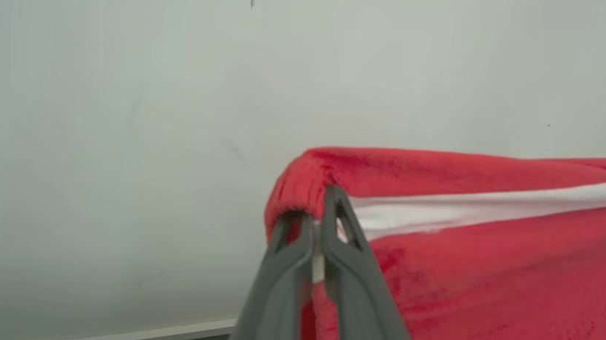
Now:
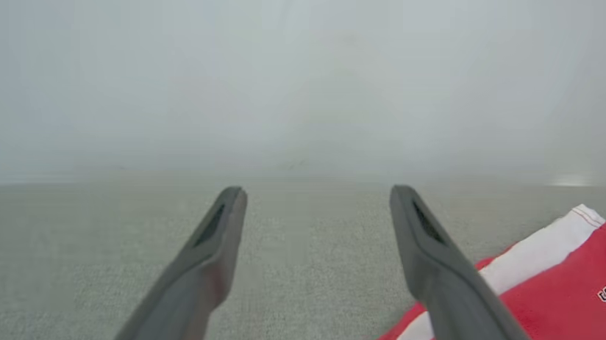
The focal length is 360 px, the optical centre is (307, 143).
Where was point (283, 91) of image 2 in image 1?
[142, 207]
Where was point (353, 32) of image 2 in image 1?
[246, 142]
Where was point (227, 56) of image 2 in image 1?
[52, 164]
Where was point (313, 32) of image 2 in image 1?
[189, 140]
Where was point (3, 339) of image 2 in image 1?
out of view
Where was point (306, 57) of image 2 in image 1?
[177, 169]
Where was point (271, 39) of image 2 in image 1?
[123, 146]
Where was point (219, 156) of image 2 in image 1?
[43, 281]
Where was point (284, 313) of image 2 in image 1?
out of view
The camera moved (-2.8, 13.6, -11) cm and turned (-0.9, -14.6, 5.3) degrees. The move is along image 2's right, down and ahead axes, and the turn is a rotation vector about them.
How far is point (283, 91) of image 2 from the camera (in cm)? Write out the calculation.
Match in image 1: (142, 207)
Lens distortion: small
With the camera's turn undone = (142, 207) rotated by (0.9, 14.6, -5.3) degrees = (249, 206)
Parallax in y = 206 - 91 = 115 px
Pixels from centre = 206 - 143 = 63 px
Depth = (focal length × move down - pixels from centre × move ahead) / parallax = (360 × 13.6 - 63 × (-11)) / 115 = (4896 - (-693)) / 115 = 5589 / 115 = 48.6 cm
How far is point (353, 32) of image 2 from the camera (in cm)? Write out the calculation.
Match in image 1: (246, 142)
Lens distortion: small
With the camera's turn undone = (246, 142) rotated by (0.9, 14.6, -5.3) degrees = (338, 138)
Parallax in y = 138 - 32 = 106 px
Pixels from centre = 138 - 143 = -5 px
Depth = (focal length × move down - pixels from centre × move ahead) / parallax = (360 × 13.6 - (-5) × (-11)) / 106 = (4896 - 55) / 106 = 4841 / 106 = 45.7 cm
